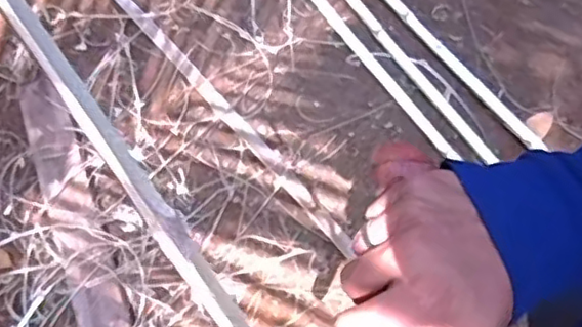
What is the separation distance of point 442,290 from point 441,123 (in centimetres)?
127.2

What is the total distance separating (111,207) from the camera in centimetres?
149.9

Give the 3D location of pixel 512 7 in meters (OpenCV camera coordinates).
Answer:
(0.584, -0.410, 1.693)

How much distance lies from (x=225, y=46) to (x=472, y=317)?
1.425 meters

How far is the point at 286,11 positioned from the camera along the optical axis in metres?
1.696

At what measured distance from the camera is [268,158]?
5.044ft

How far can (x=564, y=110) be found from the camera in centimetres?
155.0

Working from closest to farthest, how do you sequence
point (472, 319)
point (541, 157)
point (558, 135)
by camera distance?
point (472, 319), point (541, 157), point (558, 135)

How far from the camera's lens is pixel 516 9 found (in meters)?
1.688

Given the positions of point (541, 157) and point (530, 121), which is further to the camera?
point (530, 121)

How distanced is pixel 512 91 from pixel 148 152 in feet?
2.912

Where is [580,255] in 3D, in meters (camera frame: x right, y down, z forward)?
(0.162, 0.051, 0.356)

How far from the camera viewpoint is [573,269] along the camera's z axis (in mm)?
358

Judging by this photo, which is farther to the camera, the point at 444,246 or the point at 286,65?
the point at 286,65

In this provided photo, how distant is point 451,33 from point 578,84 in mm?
338

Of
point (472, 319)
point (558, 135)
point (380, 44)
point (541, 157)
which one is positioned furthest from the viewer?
point (380, 44)

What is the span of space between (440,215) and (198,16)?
147.9 centimetres

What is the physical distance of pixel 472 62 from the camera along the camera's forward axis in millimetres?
1612

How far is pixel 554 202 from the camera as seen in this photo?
1.147 feet

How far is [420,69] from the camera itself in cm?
161.1

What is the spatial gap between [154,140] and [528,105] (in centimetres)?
90.1

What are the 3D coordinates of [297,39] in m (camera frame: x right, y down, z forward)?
(0.019, -0.316, 1.683)

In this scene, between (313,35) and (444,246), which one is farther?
(313,35)
